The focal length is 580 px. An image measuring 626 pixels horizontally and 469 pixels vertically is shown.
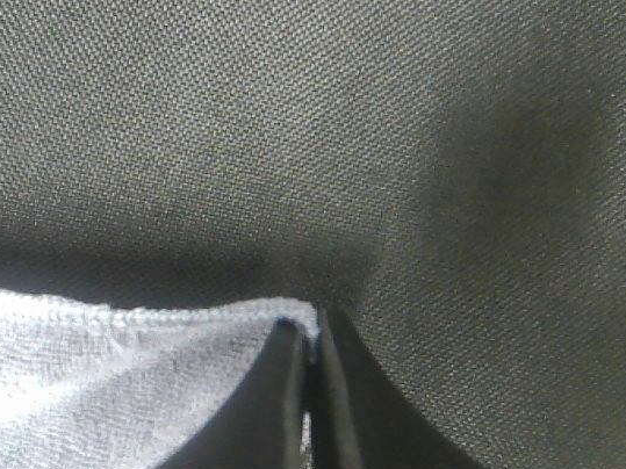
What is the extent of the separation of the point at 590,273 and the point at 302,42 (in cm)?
9.6

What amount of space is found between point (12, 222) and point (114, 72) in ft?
0.148

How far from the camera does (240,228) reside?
149 mm

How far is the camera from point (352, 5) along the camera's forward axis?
0.146 meters

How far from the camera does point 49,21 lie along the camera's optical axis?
0.142 meters

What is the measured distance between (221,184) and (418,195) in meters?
0.051

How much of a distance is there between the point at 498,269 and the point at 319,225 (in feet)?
0.158

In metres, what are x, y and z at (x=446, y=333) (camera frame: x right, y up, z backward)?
(0.035, -0.026, -0.154)

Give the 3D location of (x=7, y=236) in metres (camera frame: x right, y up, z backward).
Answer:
(-0.076, 0.000, -0.146)

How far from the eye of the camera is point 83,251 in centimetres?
14.7

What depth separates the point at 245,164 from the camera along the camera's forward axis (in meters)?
0.147

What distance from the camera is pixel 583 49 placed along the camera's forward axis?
0.150m

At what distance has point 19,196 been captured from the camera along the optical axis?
0.476ft

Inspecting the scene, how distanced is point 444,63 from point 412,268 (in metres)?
0.054

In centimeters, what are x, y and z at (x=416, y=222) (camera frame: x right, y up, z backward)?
(2.7, 0.3, -15.1)

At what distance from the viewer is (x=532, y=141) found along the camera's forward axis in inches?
5.96

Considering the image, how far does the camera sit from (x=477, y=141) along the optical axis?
5.93 inches
